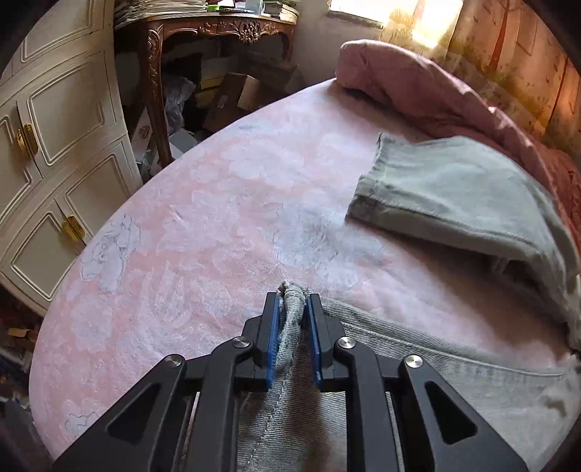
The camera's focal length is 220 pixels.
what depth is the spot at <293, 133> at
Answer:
The estimated depth of the spot at <293, 133> from the camera is 25.3 cm.
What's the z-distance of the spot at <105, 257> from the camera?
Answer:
The z-distance from the camera to the spot at <105, 257> is 11.9 cm.
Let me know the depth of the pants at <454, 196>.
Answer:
The pants at <454, 196> lies at roughly 16.5 cm from the camera.
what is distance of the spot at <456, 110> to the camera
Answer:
The z-distance from the camera to the spot at <456, 110> is 29.2 cm.
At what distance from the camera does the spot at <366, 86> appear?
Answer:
Looking through the camera, the spot at <366, 86> is about 39.5 cm away.
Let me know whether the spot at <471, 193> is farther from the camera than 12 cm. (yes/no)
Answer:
Yes
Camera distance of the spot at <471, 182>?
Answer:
The camera is separated from the spot at <471, 182> by 17.0 cm.
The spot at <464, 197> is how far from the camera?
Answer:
In this image, the depth of the spot at <464, 197> is roughly 16.0 cm.
